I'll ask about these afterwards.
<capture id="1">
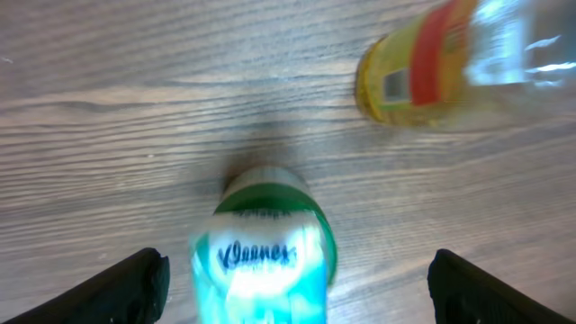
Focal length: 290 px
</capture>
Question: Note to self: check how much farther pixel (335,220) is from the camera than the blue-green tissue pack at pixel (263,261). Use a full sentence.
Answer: Relative to the camera, pixel (335,220) is deeper than the blue-green tissue pack at pixel (263,261) by 118 millimeters.

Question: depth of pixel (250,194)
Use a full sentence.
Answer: Along the camera's viewing axis, pixel (250,194) is 152 millimeters out.

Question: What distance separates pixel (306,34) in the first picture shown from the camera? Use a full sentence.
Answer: The depth of pixel (306,34) in the first picture shown is 203 millimeters.

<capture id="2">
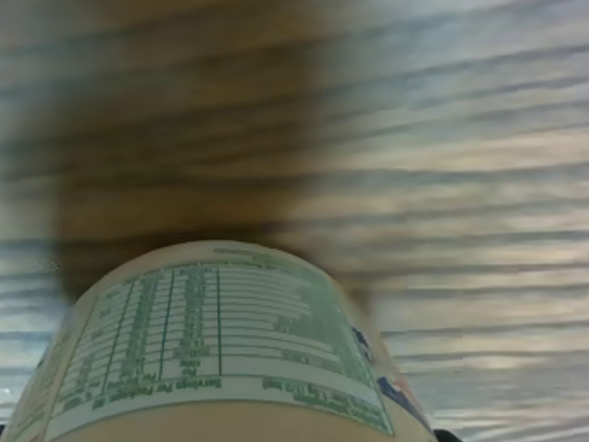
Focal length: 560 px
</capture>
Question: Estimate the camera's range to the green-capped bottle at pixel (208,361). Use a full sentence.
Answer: The distance between the lens and the green-capped bottle at pixel (208,361) is 70 millimeters.

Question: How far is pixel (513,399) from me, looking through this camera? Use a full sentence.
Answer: In this image, the depth of pixel (513,399) is roughly 136 millimeters.

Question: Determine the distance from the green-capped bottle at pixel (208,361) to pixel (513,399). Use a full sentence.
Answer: The green-capped bottle at pixel (208,361) and pixel (513,399) are 94 millimeters apart.

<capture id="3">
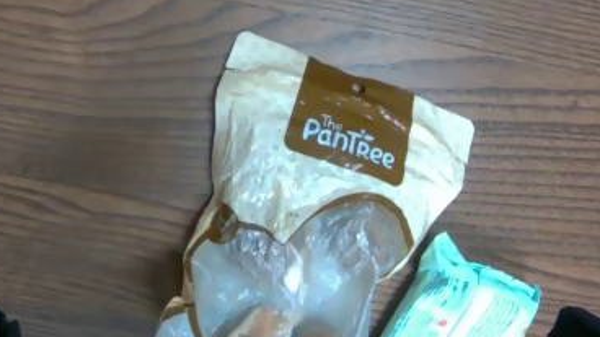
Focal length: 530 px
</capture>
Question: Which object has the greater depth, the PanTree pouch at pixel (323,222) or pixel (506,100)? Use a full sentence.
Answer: Ranking the PanTree pouch at pixel (323,222) and pixel (506,100) by depth, the farther comes out as pixel (506,100).

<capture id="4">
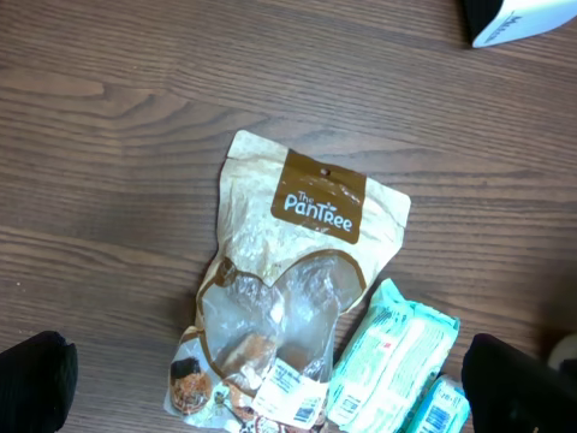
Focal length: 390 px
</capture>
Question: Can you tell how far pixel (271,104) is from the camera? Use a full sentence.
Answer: The camera sees pixel (271,104) at a depth of 316 millimeters.

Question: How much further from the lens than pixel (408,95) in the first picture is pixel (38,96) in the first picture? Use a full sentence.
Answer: Pixel (38,96) in the first picture is farther from the camera than pixel (408,95) in the first picture by 55 millimeters.

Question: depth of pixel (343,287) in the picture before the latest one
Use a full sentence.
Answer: From where the picture was taken, pixel (343,287) in the picture before the latest one is about 290 millimeters away.

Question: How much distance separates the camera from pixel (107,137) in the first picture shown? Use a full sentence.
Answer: The scene depth at pixel (107,137) in the first picture shown is 203 millimeters.

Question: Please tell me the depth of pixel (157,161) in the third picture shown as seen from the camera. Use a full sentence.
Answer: The camera is separated from pixel (157,161) in the third picture shown by 306 millimeters.

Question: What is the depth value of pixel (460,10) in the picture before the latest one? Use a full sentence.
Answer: The distance between the lens and pixel (460,10) in the picture before the latest one is 329 millimeters.

